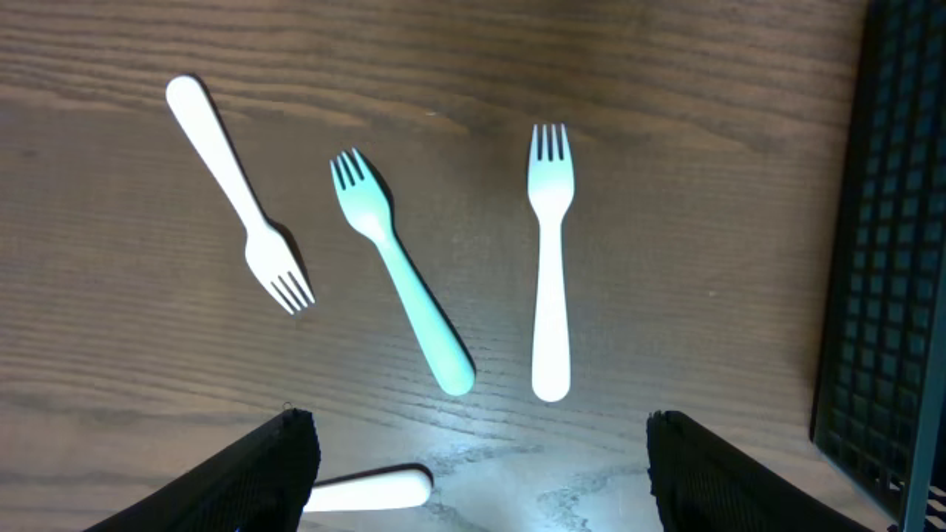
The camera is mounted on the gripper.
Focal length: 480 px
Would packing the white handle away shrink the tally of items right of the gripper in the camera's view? no
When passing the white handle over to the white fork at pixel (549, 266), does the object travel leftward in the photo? no
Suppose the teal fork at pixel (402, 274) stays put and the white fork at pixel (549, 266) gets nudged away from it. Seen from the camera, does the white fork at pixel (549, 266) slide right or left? right
